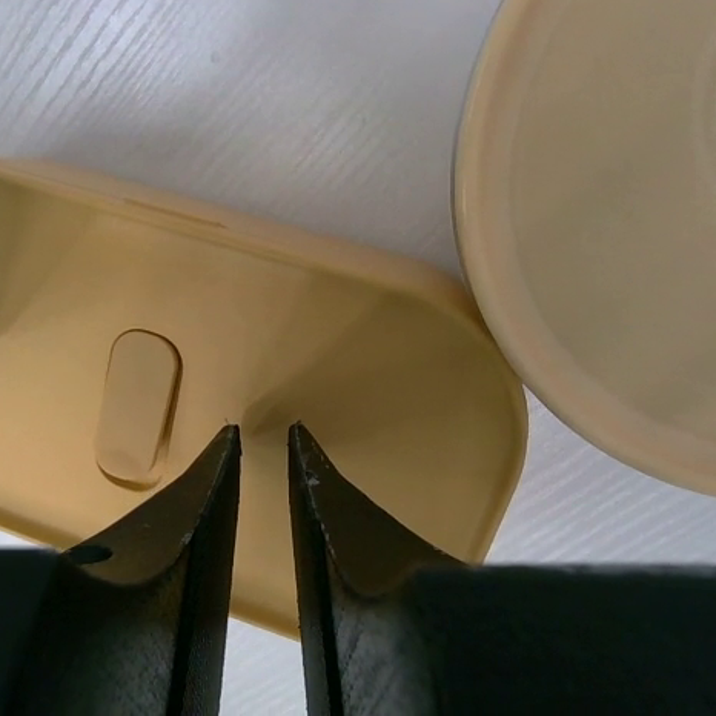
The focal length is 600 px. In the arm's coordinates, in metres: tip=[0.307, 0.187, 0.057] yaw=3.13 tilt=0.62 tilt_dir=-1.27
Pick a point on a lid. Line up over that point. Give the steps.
Lid: pixel (148, 320)
Spot straight below the gripper: (263, 431)
Error right in the picture ≈ -0.029 m
Error up in the picture ≈ 0.027 m
Picture right, in the arm's axes = (cos(yaw), sin(yaw)) = (cos(3.13), sin(3.13)) = (-1.000, 0.012)
Picture up, in the arm's axes = (-sin(yaw), cos(yaw)) = (-0.012, -1.000)
Move = error right × picture right + error up × picture up = -0.029 × (-1.000, 0.012) + 0.027 × (-0.012, -1.000) = (0.029, -0.027) m
New position = tip + move = (0.307, 0.187) + (0.029, -0.027) = (0.336, 0.160) m
Distance to move = √(0.029² + (-0.027)²) = 0.040 m
Lined up already (within 0.02 m)? 0.040 ≥ 0.02, so no
